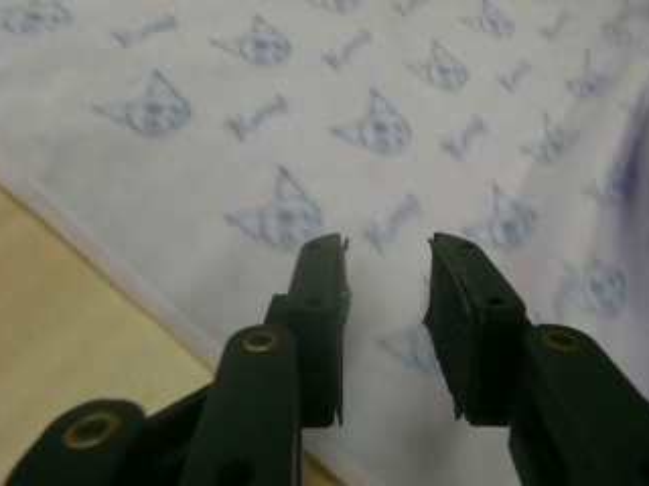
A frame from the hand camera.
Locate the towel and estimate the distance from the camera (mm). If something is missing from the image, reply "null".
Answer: (220, 122), 167 mm
